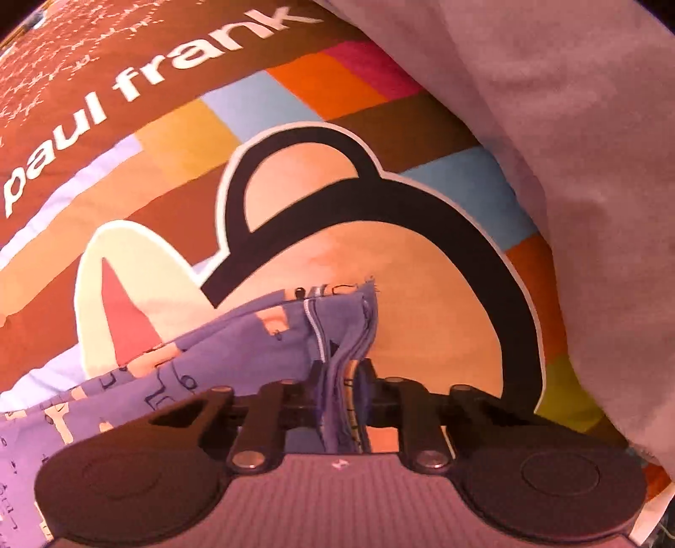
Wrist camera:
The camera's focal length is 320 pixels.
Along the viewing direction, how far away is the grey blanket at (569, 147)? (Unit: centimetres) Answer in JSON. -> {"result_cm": 8.9}
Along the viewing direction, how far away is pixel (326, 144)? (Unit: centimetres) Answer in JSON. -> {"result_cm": 20.9}
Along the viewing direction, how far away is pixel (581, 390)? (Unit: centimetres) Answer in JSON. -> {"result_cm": 18.3}
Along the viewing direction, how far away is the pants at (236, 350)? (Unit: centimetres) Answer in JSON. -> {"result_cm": 17.4}
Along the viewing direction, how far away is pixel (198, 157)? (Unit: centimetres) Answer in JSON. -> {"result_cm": 20.5}
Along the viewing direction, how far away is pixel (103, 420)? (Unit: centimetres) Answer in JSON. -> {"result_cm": 16.6}
